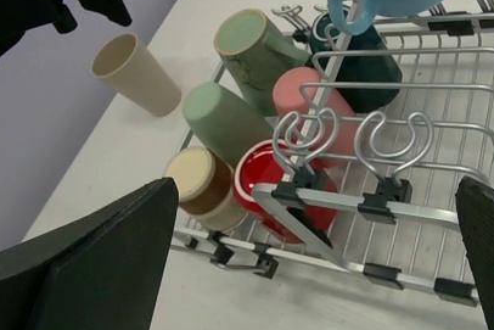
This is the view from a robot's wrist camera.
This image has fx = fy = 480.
If you spun the picture half a turn, which of the dark teal cup at column 358, row 68 or the red cup at column 257, row 168 would sit higher in the frame?
A: the dark teal cup
B: the red cup
=> B
If this photo were turned upside down, would the beige cup at column 122, row 65 show up to the left or right of the dark teal cup at column 358, row 68?
A: right
B: left
=> A
If this photo were mirrored horizontally, which would appear on the left, the red cup at column 257, row 168 or the beige cup at column 122, row 65?
A: the beige cup
B: the red cup
=> B
If this photo were printed mirror-reversed across a two-page spread, which page would the dark teal cup at column 358, row 68 be on, right or left?
A: left
B: right
=> A
Measuring in pixels up from the bottom edge of the photo, is the red cup at column 257, row 168 at a greater height than the beige cup at column 122, row 65?
A: no
B: yes
=> A
